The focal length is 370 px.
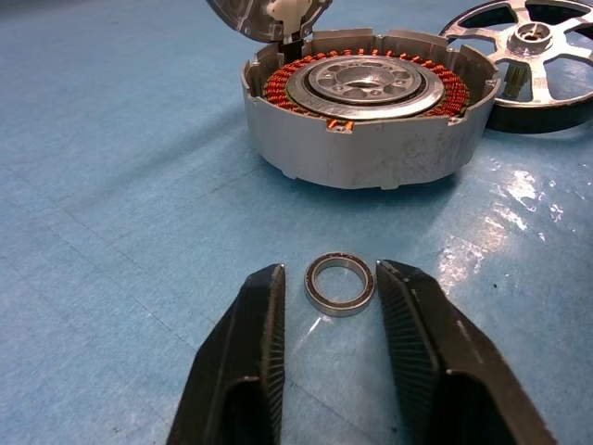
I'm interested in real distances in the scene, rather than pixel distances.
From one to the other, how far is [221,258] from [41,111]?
15.4cm

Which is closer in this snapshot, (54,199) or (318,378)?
(318,378)

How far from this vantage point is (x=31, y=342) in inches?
3.93

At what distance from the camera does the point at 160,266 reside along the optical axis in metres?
0.117

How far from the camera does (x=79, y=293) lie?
11.1 cm

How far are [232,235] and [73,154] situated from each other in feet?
0.310

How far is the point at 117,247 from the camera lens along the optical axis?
124 millimetres

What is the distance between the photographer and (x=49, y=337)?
100 millimetres

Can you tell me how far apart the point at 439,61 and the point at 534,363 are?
0.127m

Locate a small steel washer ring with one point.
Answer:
(340, 284)

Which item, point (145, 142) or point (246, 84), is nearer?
point (246, 84)

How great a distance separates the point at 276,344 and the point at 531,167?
13.1 centimetres

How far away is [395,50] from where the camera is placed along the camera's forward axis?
0.558 feet

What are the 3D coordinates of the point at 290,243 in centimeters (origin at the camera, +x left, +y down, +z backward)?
(0.2, 0.6, -12.3)

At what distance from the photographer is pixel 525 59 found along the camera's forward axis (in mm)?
164

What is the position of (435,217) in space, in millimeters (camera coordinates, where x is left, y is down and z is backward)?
(-49, -3, -130)

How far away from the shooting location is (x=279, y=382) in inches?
3.15

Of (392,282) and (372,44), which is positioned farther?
(372,44)
